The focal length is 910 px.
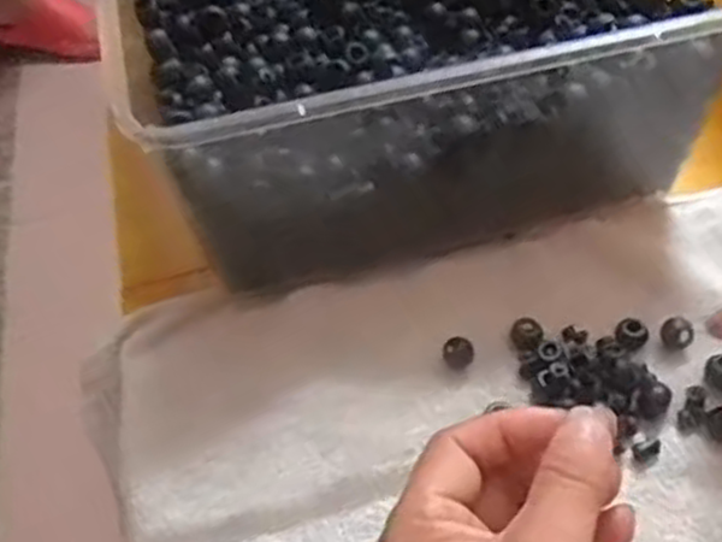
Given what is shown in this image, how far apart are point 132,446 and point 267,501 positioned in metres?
0.073

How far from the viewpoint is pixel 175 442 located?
0.431m

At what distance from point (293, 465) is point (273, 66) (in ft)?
0.670

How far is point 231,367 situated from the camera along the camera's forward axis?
450mm

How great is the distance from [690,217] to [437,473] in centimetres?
26.6

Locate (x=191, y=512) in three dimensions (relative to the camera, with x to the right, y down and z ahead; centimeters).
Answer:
(-7.6, 10.8, 41.0)

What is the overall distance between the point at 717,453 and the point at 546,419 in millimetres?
138

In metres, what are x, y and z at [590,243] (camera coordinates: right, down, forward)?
(0.124, -0.015, 0.489)

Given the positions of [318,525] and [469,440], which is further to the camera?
[318,525]

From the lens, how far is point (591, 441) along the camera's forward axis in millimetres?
299

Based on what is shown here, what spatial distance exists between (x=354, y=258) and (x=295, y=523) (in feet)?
0.457

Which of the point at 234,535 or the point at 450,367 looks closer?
the point at 234,535

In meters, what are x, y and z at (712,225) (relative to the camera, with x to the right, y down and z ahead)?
(0.192, -0.025, 0.494)

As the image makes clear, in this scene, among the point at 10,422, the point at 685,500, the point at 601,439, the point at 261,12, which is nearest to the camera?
the point at 601,439

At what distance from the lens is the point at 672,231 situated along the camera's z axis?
0.494m

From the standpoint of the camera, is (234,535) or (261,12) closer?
(234,535)

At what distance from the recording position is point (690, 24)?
38.6cm

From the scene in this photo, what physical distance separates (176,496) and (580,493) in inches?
8.04

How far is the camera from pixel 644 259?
0.481 m

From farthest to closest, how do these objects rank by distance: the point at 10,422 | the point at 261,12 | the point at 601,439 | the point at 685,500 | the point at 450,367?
1. the point at 10,422
2. the point at 261,12
3. the point at 450,367
4. the point at 685,500
5. the point at 601,439

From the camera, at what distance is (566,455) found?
29.4cm

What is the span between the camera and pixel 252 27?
0.500 m

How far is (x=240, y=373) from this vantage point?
1.468 feet
